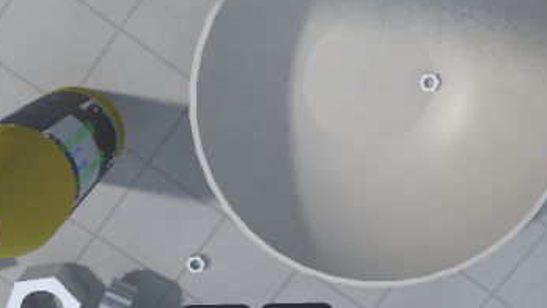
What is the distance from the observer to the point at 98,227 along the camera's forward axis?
39.3 centimetres

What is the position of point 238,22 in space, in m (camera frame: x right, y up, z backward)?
(-0.018, 0.066, -0.322)

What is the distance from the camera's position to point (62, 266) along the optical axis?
39.3cm

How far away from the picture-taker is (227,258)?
0.399 meters

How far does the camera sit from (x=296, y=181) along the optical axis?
36.2cm

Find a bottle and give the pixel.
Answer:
(10, 186)

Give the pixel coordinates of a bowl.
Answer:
(356, 107)

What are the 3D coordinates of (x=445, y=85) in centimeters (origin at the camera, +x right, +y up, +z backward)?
(9.9, 3.9, -36.3)

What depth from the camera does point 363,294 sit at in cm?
40.5

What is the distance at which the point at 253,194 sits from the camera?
1.114 feet

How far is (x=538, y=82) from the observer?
0.324 meters

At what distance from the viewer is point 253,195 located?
339 mm

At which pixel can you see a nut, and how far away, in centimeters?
(434, 82), 35.9 centimeters
